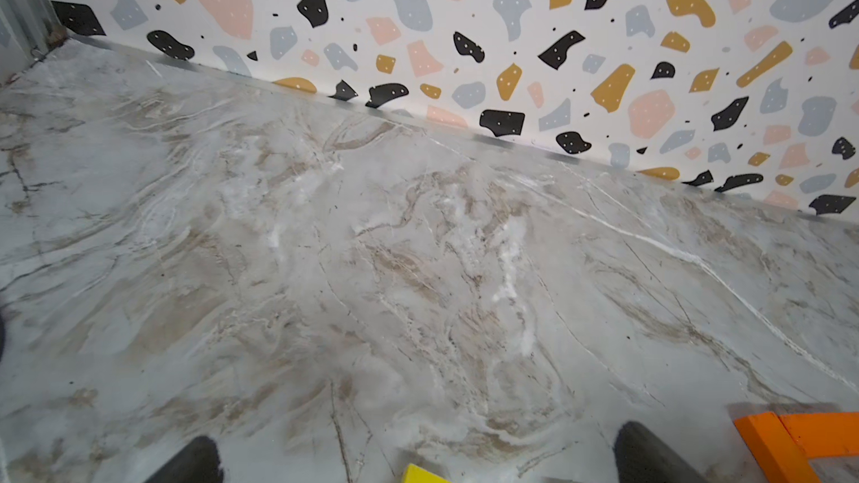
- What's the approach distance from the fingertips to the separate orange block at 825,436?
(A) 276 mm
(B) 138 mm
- (B)
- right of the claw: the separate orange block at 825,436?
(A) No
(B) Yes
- (B)
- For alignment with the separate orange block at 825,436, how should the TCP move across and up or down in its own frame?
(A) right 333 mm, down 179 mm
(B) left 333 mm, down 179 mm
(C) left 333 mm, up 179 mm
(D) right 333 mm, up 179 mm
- (A)
